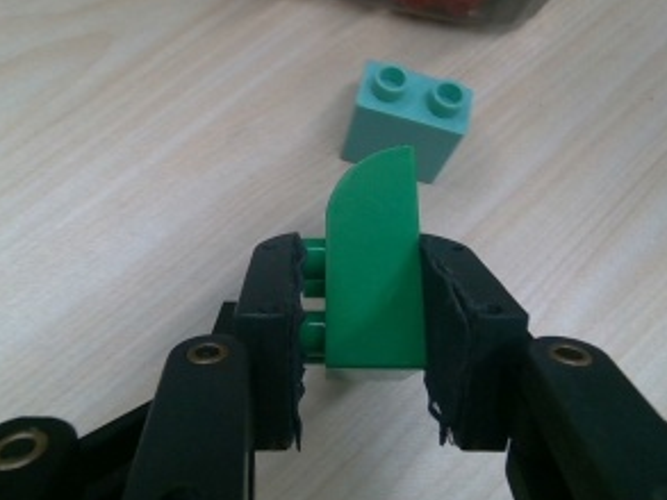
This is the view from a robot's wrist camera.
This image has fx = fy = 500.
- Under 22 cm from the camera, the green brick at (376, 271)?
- yes
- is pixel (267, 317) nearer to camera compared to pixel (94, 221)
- yes
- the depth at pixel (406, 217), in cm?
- 10.2 cm
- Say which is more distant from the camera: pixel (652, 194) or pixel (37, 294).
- pixel (652, 194)
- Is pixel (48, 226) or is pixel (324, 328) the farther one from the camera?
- pixel (48, 226)
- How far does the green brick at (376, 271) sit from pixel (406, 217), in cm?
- 1.4 cm
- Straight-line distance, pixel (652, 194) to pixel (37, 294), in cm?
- 19.9 cm
